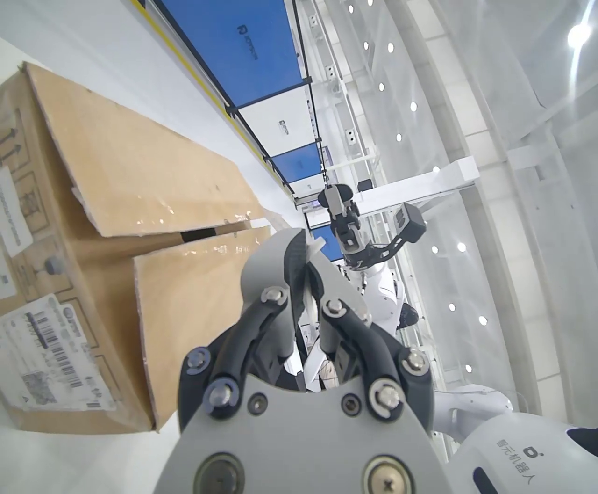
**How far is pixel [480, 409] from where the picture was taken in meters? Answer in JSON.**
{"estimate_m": 0.44}

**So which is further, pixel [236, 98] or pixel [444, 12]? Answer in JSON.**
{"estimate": "pixel [444, 12]"}

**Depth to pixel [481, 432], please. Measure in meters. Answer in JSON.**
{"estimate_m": 0.34}

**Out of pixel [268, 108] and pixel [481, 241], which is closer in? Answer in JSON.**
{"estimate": "pixel [268, 108]"}

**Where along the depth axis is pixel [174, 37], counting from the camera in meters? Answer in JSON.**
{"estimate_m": 1.84}

